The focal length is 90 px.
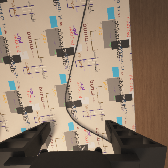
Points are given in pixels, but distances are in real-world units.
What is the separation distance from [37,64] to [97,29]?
7.50 inches

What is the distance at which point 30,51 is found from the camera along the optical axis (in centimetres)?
26.0

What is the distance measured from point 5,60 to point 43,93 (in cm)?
13.8

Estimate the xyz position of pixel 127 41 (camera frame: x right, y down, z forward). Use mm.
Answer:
(118, -114, 251)

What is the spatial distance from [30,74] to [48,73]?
5.2 centimetres

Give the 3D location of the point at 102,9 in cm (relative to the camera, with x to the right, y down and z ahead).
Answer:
(4.7, -19.0, 24.2)

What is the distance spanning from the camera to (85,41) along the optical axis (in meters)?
0.253

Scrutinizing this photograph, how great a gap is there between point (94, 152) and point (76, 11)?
0.975ft

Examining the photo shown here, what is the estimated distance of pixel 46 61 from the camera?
0.861ft

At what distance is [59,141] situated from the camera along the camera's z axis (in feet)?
0.975

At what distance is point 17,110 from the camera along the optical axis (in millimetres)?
285

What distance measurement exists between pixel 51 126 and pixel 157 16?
141.1 cm

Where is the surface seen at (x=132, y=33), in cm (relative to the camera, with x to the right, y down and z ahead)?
(53.1, -55.1, 102.4)

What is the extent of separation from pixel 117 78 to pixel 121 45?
0.088 meters

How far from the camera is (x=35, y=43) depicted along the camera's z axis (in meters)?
0.256

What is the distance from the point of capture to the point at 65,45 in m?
0.256

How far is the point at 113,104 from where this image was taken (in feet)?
0.907

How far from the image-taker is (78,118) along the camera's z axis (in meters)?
0.285
